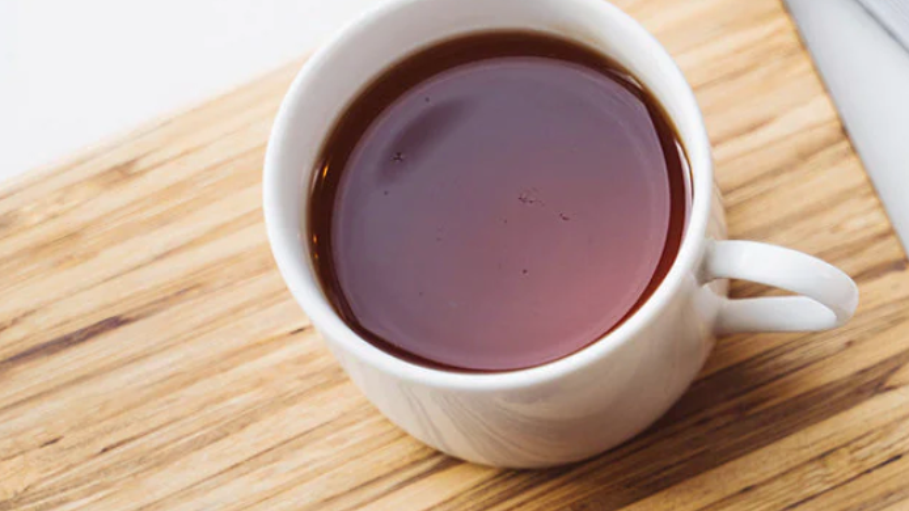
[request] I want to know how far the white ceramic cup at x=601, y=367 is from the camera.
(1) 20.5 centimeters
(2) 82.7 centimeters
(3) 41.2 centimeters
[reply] (3)
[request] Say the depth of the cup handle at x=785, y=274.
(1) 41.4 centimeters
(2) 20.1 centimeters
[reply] (1)
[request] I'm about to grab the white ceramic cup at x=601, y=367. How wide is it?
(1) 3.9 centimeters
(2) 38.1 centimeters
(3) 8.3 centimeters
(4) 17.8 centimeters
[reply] (3)
